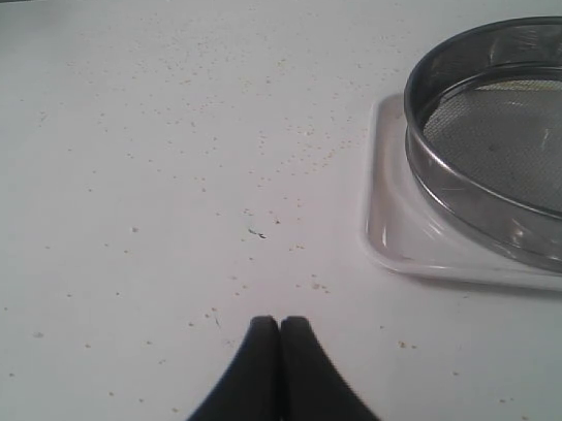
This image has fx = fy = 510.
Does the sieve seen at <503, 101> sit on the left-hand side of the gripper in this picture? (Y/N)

N

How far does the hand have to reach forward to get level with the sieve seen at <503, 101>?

303 mm

